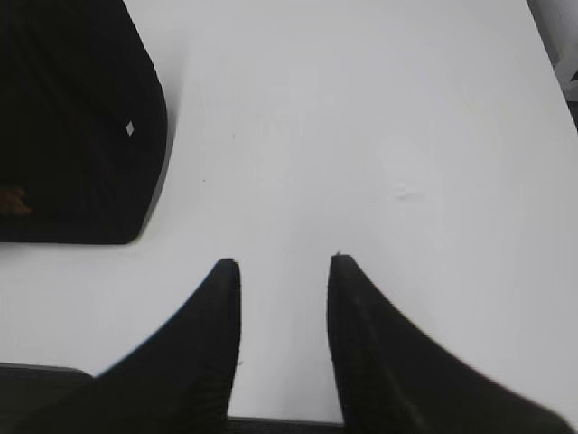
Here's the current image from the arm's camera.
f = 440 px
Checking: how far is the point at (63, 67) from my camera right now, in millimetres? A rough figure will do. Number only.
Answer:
270
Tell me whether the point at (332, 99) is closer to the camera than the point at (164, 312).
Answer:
No.
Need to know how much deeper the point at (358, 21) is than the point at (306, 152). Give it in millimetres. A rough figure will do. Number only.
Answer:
99
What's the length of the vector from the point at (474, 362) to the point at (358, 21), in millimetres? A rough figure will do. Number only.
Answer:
377
